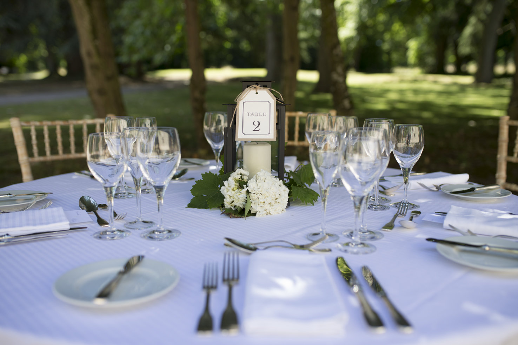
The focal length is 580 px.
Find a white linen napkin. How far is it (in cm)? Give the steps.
Position in the image: (291, 296)
Opposite edges: (247, 279), (348, 318)
Size in the image = √((348 - 247)² + (318 - 279)²) = 108 px
Actual size ≈ 13.8 cm
Distance = focal length × actual size / size in the image = 580 × 13.8 / 108 = 74.1 cm
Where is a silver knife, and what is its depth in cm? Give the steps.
Position in the image: (360, 296)
Opposite edges: (338, 257), (381, 332)
Size in the image = √((381 - 338)² + (332 - 257)²) = 86 px
Actual size ≈ 11.5 cm
Distance = focal length × actual size / size in the image = 580 × 11.5 / 86 = 77.6 cm
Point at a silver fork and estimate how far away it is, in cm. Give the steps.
Position in the image: (230, 282)
Opposite edges: (229, 332), (231, 252)
Size in the image = √((231 - 229)² + (332 - 252)²) = 80 px
Actual size ≈ 11.2 cm
Distance = focal length × actual size / size in the image = 580 × 11.2 / 80 = 81.2 cm
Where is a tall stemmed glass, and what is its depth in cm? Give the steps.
Position in the image: (359, 182)
Opposite edges: (356, 253), (360, 133)
Size in the image = √((360 - 356)² + (253 - 133)²) = 120 px
Actual size ≈ 18.7 cm
Distance = focal length × actual size / size in the image = 580 × 18.7 / 120 = 90.4 cm
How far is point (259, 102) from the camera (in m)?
1.172
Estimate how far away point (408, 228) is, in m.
1.037
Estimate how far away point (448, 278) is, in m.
0.836
